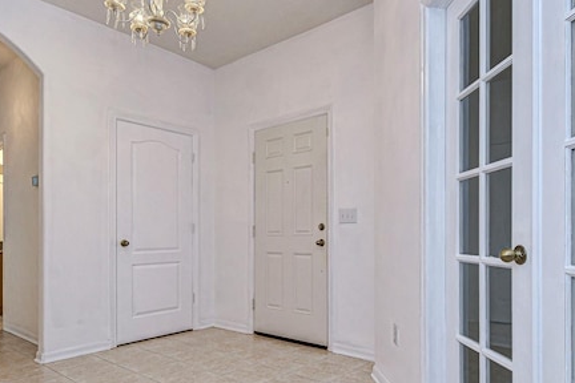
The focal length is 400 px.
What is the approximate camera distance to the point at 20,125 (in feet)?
14.5

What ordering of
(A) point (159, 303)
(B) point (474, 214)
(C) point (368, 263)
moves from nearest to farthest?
(B) point (474, 214), (C) point (368, 263), (A) point (159, 303)

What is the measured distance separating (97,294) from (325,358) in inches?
80.8

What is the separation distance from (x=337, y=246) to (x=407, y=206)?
1.39 metres

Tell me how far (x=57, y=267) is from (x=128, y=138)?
4.32 feet

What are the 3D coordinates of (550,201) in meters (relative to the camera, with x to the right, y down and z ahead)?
(0.76, 0.03, 1.12)

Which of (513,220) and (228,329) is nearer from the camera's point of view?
(513,220)

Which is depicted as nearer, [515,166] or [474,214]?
[515,166]

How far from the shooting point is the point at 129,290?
380 cm

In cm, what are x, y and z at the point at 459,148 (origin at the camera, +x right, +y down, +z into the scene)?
(76, -19, 174)

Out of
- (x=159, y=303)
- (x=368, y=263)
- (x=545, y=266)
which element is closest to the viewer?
(x=545, y=266)

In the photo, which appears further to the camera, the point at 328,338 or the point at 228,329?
the point at 228,329

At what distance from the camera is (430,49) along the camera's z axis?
1.92m

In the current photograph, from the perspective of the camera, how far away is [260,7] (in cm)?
350

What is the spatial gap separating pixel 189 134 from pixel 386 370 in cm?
312

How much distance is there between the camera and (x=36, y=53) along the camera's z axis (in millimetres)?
3438

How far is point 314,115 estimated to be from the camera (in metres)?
3.72

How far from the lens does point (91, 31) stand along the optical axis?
378cm

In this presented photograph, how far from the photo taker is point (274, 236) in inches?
156

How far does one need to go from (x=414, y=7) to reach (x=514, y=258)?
1439 mm

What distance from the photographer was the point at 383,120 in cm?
266

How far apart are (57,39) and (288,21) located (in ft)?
6.37

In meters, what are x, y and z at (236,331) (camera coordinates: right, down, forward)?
(-0.53, 1.47, 4.13)
